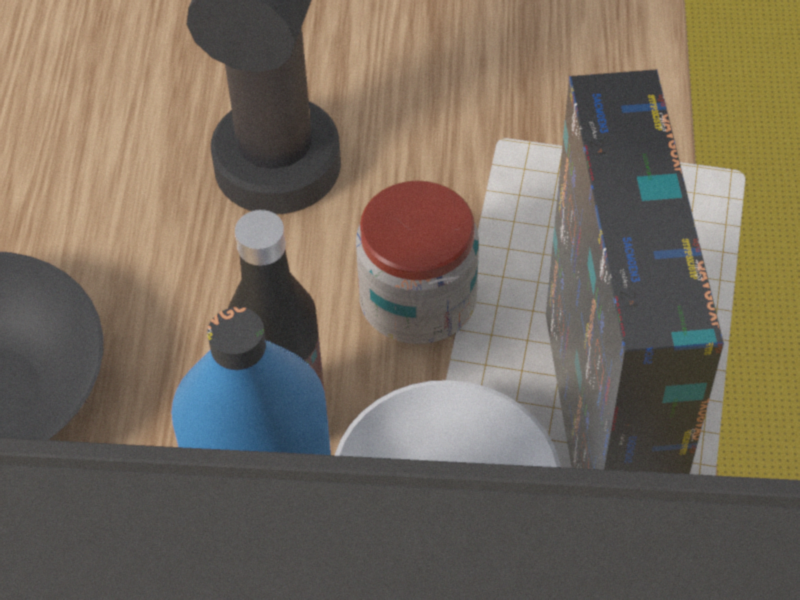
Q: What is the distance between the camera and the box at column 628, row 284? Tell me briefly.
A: 0.94m.
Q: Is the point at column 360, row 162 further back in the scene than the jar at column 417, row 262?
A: yep
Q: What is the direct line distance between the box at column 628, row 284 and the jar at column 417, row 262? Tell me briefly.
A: Around 0.25m.
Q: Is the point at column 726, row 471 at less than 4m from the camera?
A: yep
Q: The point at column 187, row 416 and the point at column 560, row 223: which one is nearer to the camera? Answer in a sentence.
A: The point at column 187, row 416 is closest.
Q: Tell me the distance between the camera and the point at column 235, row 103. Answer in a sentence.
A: The depth is 1.25m.
